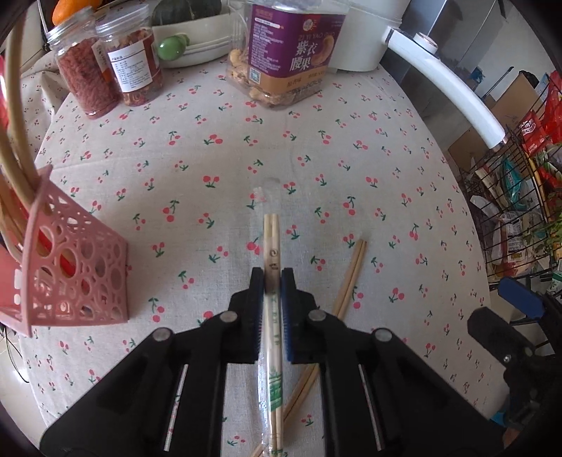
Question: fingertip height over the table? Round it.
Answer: 2 cm.

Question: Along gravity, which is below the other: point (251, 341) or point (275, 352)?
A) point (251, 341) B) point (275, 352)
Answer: B)

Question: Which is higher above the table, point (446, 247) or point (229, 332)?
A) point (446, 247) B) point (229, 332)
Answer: B)

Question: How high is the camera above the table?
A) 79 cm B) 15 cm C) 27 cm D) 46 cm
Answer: B)

